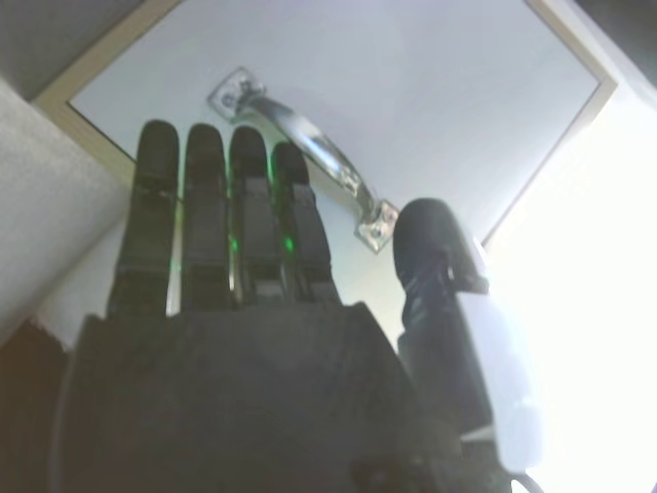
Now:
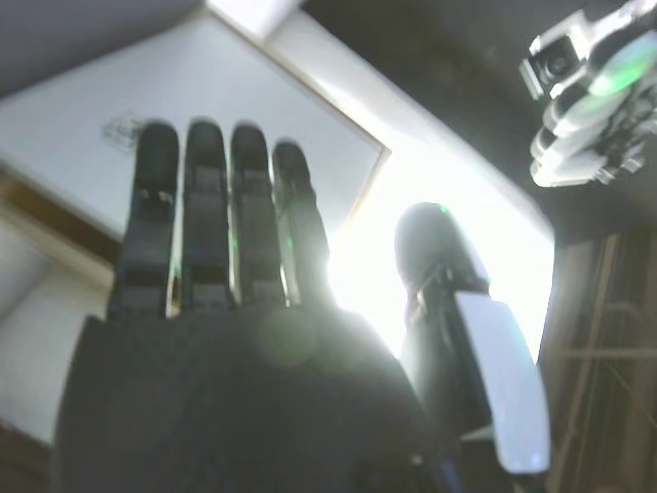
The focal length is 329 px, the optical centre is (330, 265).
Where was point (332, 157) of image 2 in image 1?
[523, 85]
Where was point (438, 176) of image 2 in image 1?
[621, 138]
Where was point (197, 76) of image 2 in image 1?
out of view
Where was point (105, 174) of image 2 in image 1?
[191, 76]
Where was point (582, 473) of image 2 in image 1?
out of view
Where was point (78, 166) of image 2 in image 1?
[155, 62]
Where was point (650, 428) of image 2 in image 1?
out of view
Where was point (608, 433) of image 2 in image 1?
out of view
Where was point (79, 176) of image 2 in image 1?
[156, 76]
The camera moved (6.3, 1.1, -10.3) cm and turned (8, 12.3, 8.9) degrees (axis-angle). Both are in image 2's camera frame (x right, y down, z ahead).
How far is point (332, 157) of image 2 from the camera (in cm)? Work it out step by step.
In image 1: (523, 85)
Lens distortion: too large to triangulate
Estimated depth ≈ 36.2 cm
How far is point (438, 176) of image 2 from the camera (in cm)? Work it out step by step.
In image 1: (621, 138)
Lens distortion: too large to triangulate
Estimated depth ≈ 61.8 cm
